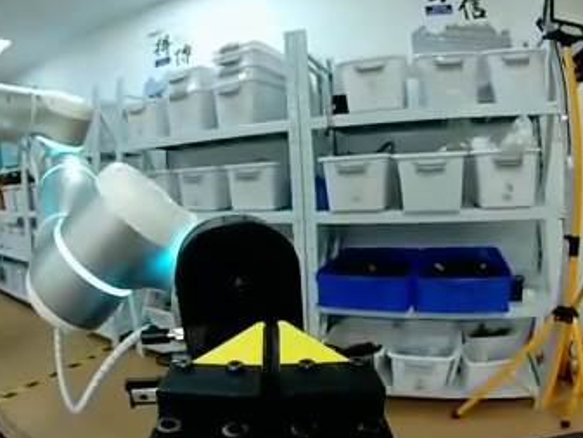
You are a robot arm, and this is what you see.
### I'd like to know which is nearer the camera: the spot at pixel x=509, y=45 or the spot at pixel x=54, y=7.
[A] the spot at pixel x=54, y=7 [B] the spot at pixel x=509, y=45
B

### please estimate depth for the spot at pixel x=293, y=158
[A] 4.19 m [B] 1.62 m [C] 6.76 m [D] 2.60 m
B

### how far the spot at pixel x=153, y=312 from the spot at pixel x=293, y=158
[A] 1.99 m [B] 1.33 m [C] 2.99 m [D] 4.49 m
B

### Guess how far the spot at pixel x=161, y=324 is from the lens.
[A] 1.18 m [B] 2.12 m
B

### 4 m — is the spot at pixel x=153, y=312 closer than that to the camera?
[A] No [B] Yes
B

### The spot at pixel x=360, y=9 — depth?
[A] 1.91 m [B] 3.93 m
A

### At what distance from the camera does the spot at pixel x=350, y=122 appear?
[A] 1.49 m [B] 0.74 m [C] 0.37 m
A

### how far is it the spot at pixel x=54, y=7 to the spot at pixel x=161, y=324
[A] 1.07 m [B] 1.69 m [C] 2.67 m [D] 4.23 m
C

